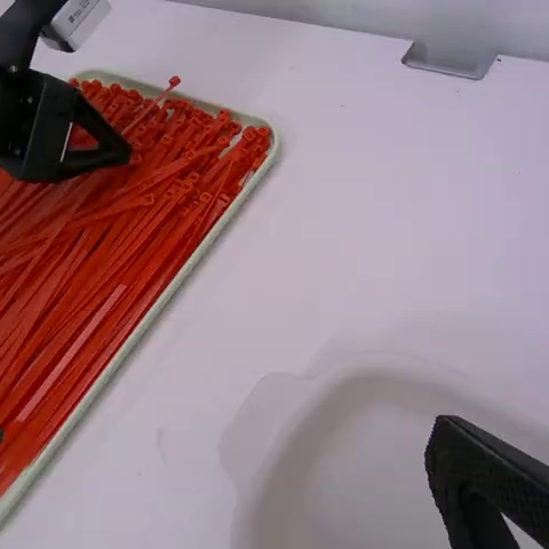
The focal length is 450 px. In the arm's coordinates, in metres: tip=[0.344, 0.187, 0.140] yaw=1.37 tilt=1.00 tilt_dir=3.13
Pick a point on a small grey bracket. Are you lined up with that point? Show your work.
Small grey bracket: pixel (451, 58)
Going straight down, the gripper lands at: (305, 500)
Gap right in the picture ≈ 0.152 m
Gap up in the picture ≈ 0.323 m
Picture right, in the arm's axes = (cos(yaw), sin(yaw)) = (cos(1.37), sin(1.37)) = (0.199, 0.980)
Picture up, in the arm's axes = (-sin(yaw), cos(yaw)) = (-0.980, 0.199)
Move = gap right × picture right + gap up × picture up = 0.152 × (0.199, 0.980) + 0.323 × (-0.980, 0.199) = (-0.286, 0.213) m
Target = tip + move = (0.344, 0.187) + (-0.286, 0.213) = (0.058, 0.400) m
Distance to move = √((-0.286)² + 0.213²) = 0.357 m
Lined up (within 0.02 m)? 0.357 ≥ 0.02, so no
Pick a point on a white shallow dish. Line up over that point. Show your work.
White shallow dish: pixel (382, 456)
Going straight down, the gripper lands at: (305, 500)
Gap right in the picture ≈ 0.042 m
Gap up in the picture ≈ 0.020 m
Picture right, in the arm's axes = (cos(yaw), sin(yaw)) = (cos(1.37), sin(1.37)) = (0.199, 0.980)
Picture up, in the arm's axes = (-sin(yaw), cos(yaw)) = (-0.980, 0.199)
Move = gap right × picture right + gap up × picture up = 0.042 × (0.199, 0.980) + 0.020 × (-0.980, 0.199) = (-0.011, 0.045) m
Target = tip + move = (0.344, 0.187) + (-0.011, 0.045) = (0.333, 0.232) m
Distance to move = √((-0.011)² + 0.045²) = 0.046 m
Already lined up (within 0.02 m)? 0.046 ≥ 0.02, so no
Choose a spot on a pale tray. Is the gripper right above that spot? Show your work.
Pale tray: pixel (206, 244)
Going straight down, the gripper lands at: (305, 500)
Gap right in the picture ≈ -0.053 m
Gap up in the picture ≈ 0.168 m
Picture right, in the arm's axes = (cos(yaw), sin(yaw)) = (cos(1.37), sin(1.37)) = (0.199, 0.980)
Picture up, in the arm's axes = (-sin(yaw), cos(yaw)) = (-0.980, 0.199)
Move = gap right × picture right + gap up × picture up = -0.053 × (0.199, 0.980) + 0.168 × (-0.980, 0.199) = (-0.175, -0.019) m
Target = tip + move = (0.344, 0.187) + (-0.175, -0.019) = (0.169, 0.168) m
Distance to move = √((-0.175)² + (-0.019)²) = 0.176 m
Lined up (within 0.02 m)? 0.176 ≥ 0.02, so no
